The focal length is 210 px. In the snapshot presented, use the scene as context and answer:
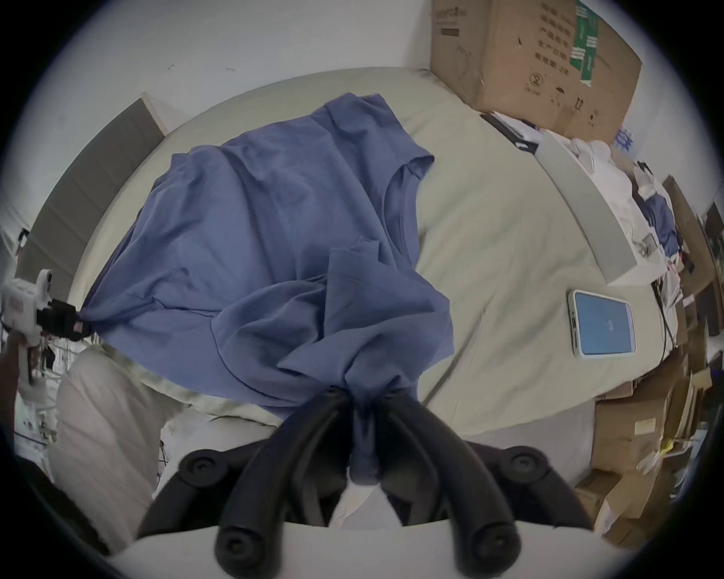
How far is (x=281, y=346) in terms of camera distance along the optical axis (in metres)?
0.14

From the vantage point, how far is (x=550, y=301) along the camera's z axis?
0.16 meters

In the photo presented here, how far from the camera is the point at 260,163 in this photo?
0.779ft

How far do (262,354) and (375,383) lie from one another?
0.09 metres

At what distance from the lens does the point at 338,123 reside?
25.5cm

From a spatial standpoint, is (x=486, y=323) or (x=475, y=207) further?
(x=475, y=207)

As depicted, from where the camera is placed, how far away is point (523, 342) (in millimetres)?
151

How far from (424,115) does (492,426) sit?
0.49 meters

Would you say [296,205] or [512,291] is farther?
[296,205]

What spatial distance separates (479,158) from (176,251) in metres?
0.43

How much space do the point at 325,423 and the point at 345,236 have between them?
0.15 meters

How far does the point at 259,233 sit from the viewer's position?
0.632 feet

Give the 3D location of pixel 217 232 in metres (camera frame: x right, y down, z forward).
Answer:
(-0.154, -0.061, 0.190)

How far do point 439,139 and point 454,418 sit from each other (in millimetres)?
372

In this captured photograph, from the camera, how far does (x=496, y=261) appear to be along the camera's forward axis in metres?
0.18

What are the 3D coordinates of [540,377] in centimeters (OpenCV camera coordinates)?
(15.9, 7.7, 13.6)

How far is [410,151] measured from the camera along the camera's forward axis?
0.757 feet

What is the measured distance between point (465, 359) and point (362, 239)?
0.432ft

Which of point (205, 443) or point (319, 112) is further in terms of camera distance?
point (319, 112)

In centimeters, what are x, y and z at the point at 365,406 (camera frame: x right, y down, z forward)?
(0.2, 5.2, 8.7)

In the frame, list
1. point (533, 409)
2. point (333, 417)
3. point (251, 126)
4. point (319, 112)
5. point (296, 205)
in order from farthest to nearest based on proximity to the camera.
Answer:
point (251, 126)
point (319, 112)
point (296, 205)
point (533, 409)
point (333, 417)

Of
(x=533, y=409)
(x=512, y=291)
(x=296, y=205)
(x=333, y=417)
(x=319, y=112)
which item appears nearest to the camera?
(x=333, y=417)

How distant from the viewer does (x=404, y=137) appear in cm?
24.3
